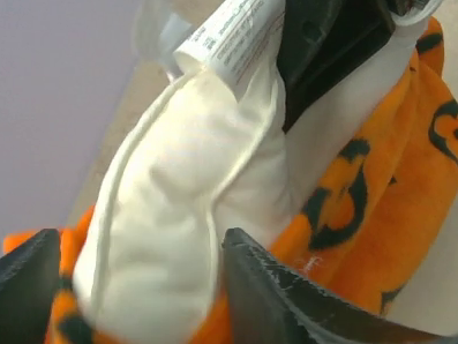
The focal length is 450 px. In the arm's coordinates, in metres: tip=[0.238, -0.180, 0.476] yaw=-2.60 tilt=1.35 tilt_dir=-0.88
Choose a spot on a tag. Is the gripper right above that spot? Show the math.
Tag: pixel (225, 46)
Where the gripper would land: (162, 247)
Offset right in the picture ≈ 0.035 m
Offset up in the picture ≈ 0.065 m
Picture right, in the arm's axes = (cos(yaw), sin(yaw)) = (cos(-2.60), sin(-2.60)) = (-0.857, -0.516)
Picture up, in the arm's axes = (-sin(yaw), cos(yaw)) = (0.516, -0.857)
Move = offset right × picture right + offset up × picture up = 0.035 × (-0.857, -0.516) + 0.065 × (0.516, -0.857) = (0.004, -0.074) m
Goal = tip + move = (0.238, -0.180) + (0.004, -0.074) = (0.242, -0.254) m
Length of the move = √(0.004² + (-0.074)²) = 0.074 m
Lined up (within 0.02 m)? 0.074 ≥ 0.02, so no
